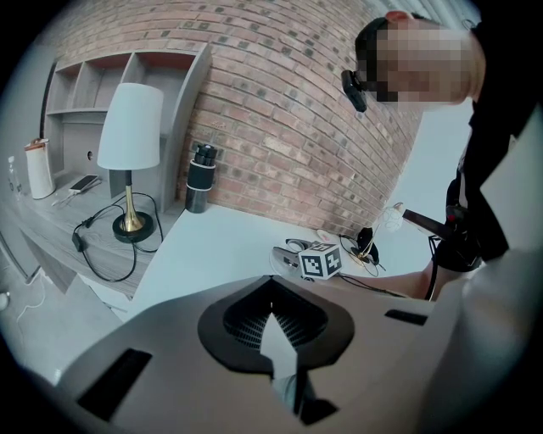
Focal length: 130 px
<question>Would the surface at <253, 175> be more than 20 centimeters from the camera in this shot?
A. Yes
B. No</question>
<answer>A</answer>
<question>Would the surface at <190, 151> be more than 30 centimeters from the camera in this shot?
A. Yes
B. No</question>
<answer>A</answer>
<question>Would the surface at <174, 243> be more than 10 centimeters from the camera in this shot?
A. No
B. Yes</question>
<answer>B</answer>
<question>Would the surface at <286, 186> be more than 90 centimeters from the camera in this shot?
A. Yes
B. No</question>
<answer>B</answer>
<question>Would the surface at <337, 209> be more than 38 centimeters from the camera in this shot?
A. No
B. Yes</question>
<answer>B</answer>
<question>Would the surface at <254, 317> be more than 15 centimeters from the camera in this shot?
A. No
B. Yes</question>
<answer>A</answer>
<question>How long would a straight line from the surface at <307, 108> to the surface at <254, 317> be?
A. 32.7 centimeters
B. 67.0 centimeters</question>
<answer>B</answer>
